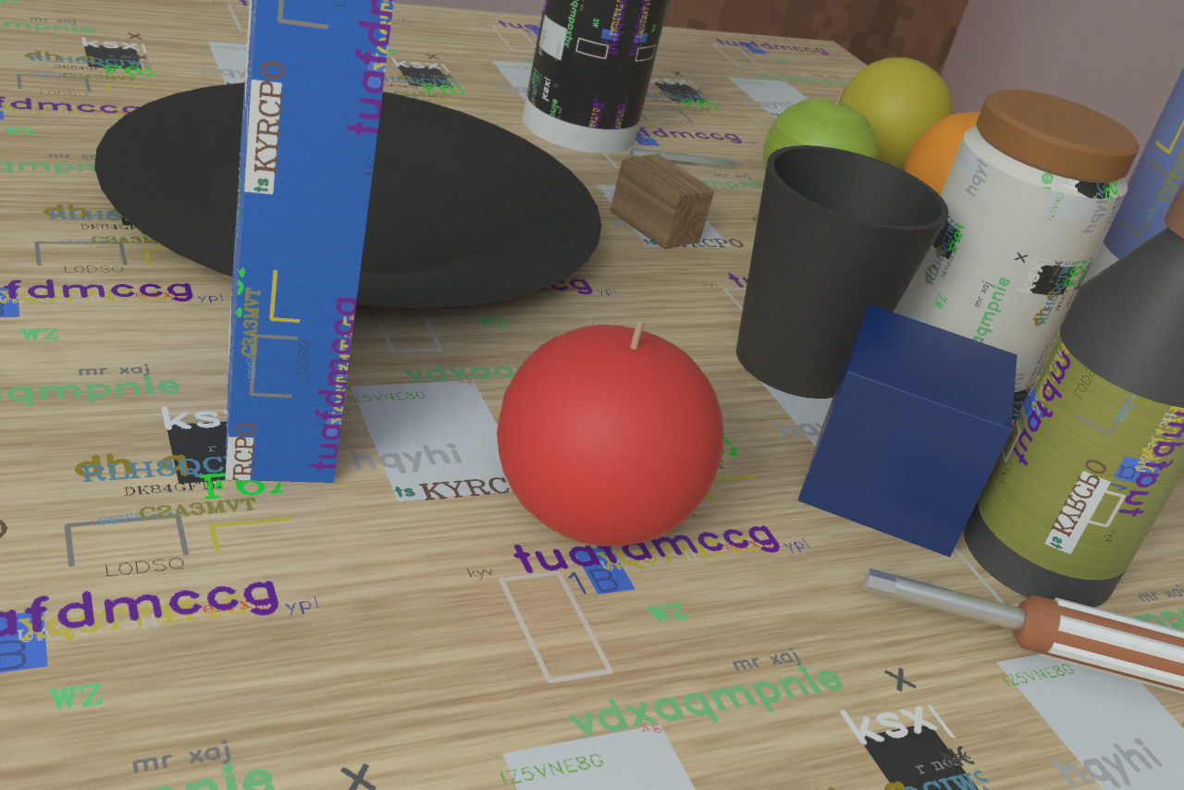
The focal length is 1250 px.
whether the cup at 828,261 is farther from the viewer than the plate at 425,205 No.
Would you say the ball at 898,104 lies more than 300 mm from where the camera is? Yes.
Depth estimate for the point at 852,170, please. From the viewpoint of this photo, the point at 852,170 is 556 mm away.
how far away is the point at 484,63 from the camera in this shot The range from the camera to the point at 484,63 is 817 mm.
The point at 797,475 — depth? The point at 797,475 appears at a camera distance of 497 mm.
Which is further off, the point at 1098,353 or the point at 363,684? For the point at 1098,353 versus the point at 363,684, the deeper object is the point at 1098,353.
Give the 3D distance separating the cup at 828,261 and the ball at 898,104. From the cup at 828,261 to the ball at 898,104 it is 291 mm.
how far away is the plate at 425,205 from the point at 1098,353 The plate at 425,205 lies at a distance from the point at 1098,353 of about 331 mm.
